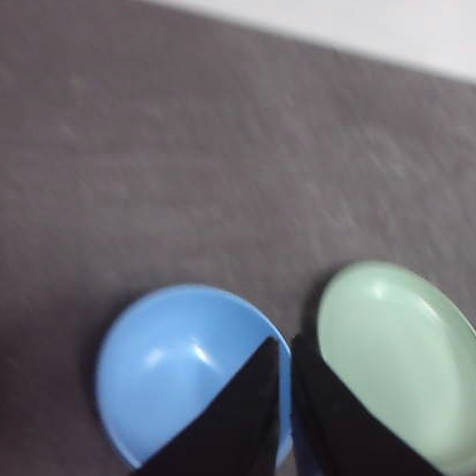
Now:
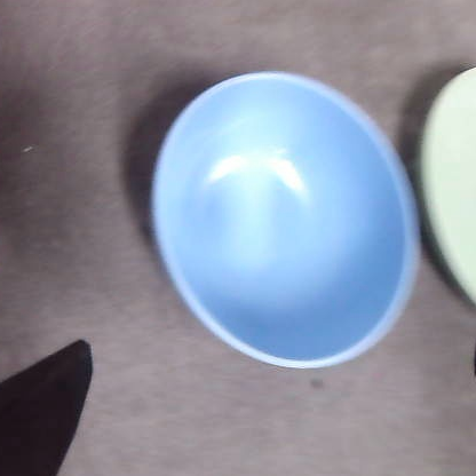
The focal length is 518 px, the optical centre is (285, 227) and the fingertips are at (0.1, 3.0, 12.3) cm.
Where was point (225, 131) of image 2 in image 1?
[156, 332]
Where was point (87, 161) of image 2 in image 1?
[54, 368]
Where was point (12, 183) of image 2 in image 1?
out of view
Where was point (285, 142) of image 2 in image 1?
[203, 335]
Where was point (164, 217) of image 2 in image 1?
[105, 401]
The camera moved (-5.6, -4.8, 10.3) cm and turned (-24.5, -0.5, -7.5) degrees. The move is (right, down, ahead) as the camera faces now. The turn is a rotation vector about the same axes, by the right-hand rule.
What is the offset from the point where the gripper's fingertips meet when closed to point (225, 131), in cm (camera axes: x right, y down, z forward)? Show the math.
In image 1: (156, 332)
Lens distortion: small
Without the rotation = (156, 332) rotated by (24.5, 0.5, 7.5) degrees = (161, 90)
Parallax in x = 161 - 225 = -64 px
Pixels from centre = 161 - 285 = -124 px
Depth = (focal length * move right - pixels from centre * move ahead) / parallax = (518 * (-5.6) - (-124) * 10.3) / (-64) = (-2900.8 - (-1277.2)) / (-64) = -1623.6 / (-64) = 25.4 cm
Right of the camera = (x - centre x) * depth / focal length = (225 - 285) * 25.4 / 518 = -2.9 cm
Down from the camera = (y - centre y) * depth / focal length = (131 - 227) * 25.4 / 518 = -4.7 cm
From the fingertips = (right, down, depth) - fingertips = (-2.9, -4.7, 25.4) - (0.1, 3.0, 12.3) = (-3.0, -7.7, 13.1) cm
Would the fingertips close on that exact spot? no
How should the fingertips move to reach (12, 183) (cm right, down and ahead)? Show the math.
In image 1: out of view, so can't triangulate
Depth by eye ~ 23.2 cm
Right of the camera = (x - centre x) * depth / focal length = (12 - 285) * 23.2 / 518 = -12.2 cm
Down from the camera = (y - centre y) * depth / focal length = (183 - 227) * 23.2 / 518 = -2.0 cm
From the fingertips = (right, down, depth) - fingertips = (-12.2, -2.0, 23.2) - (0.1, 3.0, 12.3) = (-12.3, -5.0, 10.9) cm
Would the fingertips close on that exact spot? no
